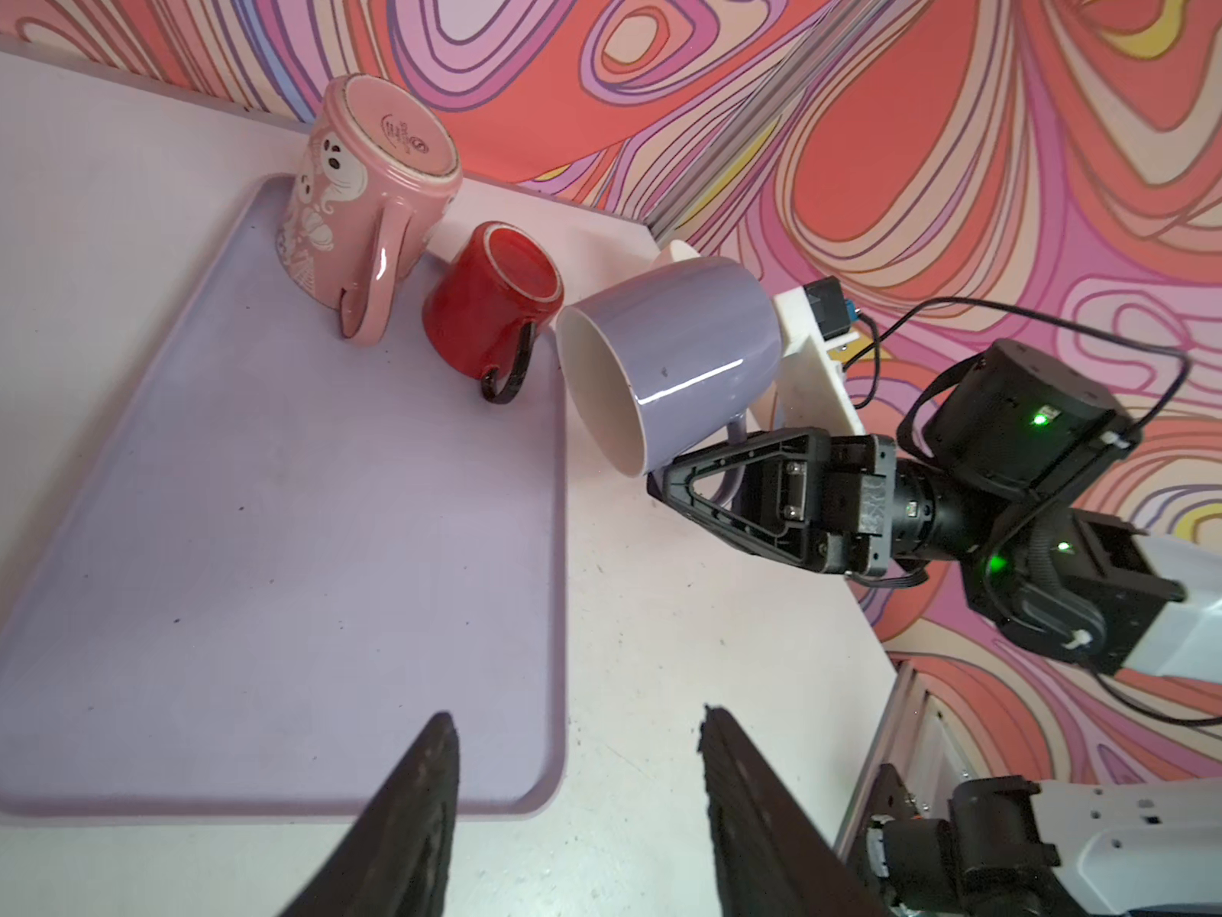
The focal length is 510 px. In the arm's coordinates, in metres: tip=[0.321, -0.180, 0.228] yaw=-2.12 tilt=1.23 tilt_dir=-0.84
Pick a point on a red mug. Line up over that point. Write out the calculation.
Red mug: pixel (489, 310)
Where the gripper would land: (279, 826)
Gap right in the picture: about 0.033 m
Gap up in the picture: about 0.291 m
Picture right, in the arm's axes = (cos(yaw), sin(yaw)) = (cos(-2.12), sin(-2.12)) = (-0.522, -0.853)
Picture up, in the arm's axes = (-sin(yaw), cos(yaw)) = (0.853, -0.522)
Move = gap right * picture right + gap up * picture up = 0.033 * (-0.522, -0.853) + 0.291 * (0.853, -0.522) = (0.231, -0.180) m
Goal = tip + move = (0.321, -0.180) + (0.231, -0.180) = (0.552, -0.360) m
Distance to move = sqrt(0.231^2 + (-0.180)^2) = 0.293 m
Lined up before moving (within 0.02 m)? 0.293 >= 0.02, so no
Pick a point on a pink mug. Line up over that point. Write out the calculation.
Pink mug: pixel (360, 199)
Where the gripper would land: (279, 826)
Gap right in the picture: about -0.069 m (measured parallel to the ground, though from here the point appears right of the landing spot)
Gap up in the picture: about 0.281 m
Picture right, in the arm's axes = (cos(yaw), sin(yaw)) = (cos(-2.12), sin(-2.12)) = (-0.522, -0.853)
Picture up, in the arm's axes = (-sin(yaw), cos(yaw)) = (0.853, -0.522)
Move = gap right * picture right + gap up * picture up = -0.069 * (-0.522, -0.853) + 0.281 * (0.853, -0.522) = (0.276, -0.088) m
Goal = tip + move = (0.321, -0.180) + (0.276, -0.088) = (0.597, -0.268) m
Distance to move = sqrt(0.276^2 + (-0.088)^2) = 0.290 m
Lined up before moving (within 0.02 m)? 0.290 >= 0.02, so no
